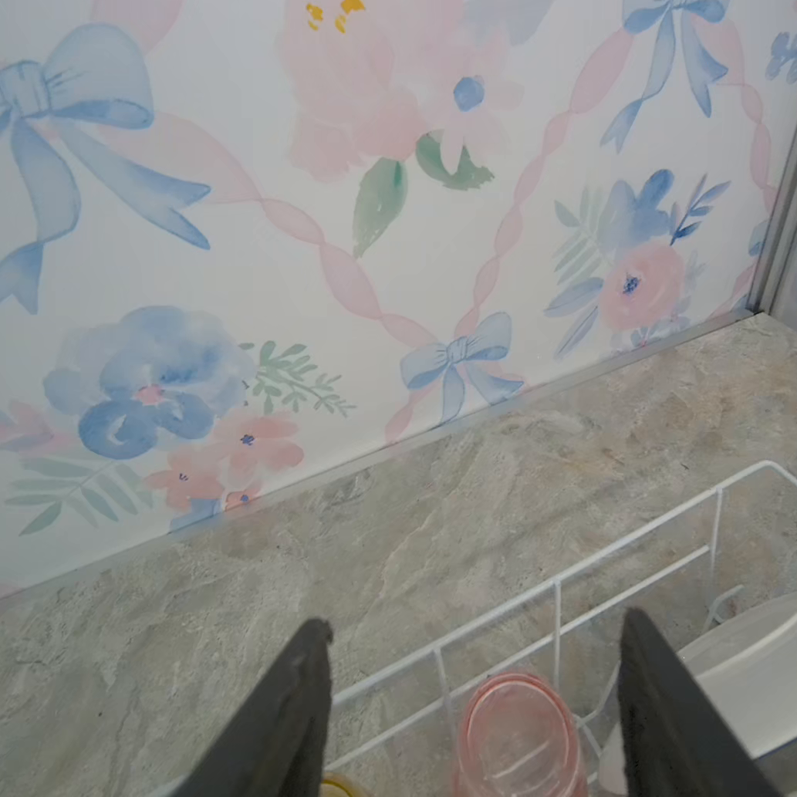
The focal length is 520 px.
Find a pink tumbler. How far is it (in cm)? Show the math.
Pixel: (516, 738)
Endpoints: (458, 734), (579, 734)
Span in pixels = 579 - 458 = 121 px
Actual span: about 6.2 cm
Distance = focal length * actual span / span in pixels = 520 * 6.2 / 121 = 26.6 cm
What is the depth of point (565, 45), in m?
0.49
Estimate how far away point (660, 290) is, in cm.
70.9
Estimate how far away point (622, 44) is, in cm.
51.6
